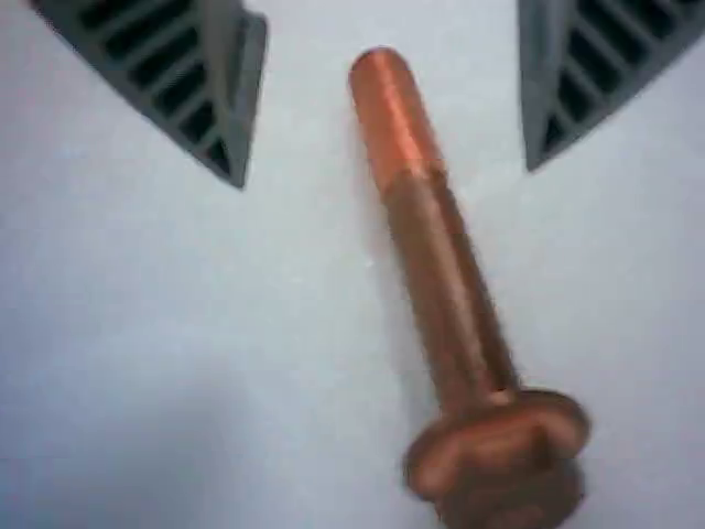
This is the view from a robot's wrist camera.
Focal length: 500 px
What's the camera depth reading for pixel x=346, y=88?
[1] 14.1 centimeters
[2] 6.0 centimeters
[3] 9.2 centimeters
[1]
